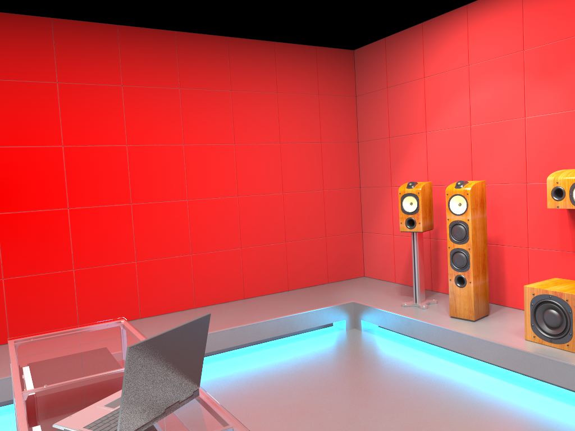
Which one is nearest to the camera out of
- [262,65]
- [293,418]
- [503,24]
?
[293,418]

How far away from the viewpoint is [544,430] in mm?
2597

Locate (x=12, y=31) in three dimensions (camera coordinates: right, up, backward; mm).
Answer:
(-2078, 1394, -3764)

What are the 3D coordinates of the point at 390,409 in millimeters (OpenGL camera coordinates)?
(606, -1141, -2929)

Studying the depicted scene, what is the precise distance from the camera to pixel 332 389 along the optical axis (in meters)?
3.25

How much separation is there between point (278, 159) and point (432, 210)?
5.27ft

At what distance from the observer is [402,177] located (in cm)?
494

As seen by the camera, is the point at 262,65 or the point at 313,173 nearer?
the point at 262,65

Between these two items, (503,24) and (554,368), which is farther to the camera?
(503,24)

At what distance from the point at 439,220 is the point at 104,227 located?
296 cm

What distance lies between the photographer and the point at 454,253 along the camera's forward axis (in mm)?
3767

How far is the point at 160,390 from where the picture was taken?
56.4 inches

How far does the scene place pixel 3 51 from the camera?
12.3 feet

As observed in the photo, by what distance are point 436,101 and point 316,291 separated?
2.14 meters

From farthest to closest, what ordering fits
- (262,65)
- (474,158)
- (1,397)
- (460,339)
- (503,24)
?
1. (262,65)
2. (474,158)
3. (503,24)
4. (460,339)
5. (1,397)

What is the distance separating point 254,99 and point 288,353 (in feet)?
7.90

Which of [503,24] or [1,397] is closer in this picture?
[1,397]

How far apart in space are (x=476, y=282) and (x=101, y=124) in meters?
3.22

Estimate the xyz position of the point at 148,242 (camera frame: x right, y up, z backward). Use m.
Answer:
(-1.21, -0.23, -4.34)

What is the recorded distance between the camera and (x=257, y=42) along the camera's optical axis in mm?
4821

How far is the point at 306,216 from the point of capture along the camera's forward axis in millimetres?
5172

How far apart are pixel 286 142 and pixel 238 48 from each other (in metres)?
1.00

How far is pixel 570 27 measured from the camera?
3.43 metres
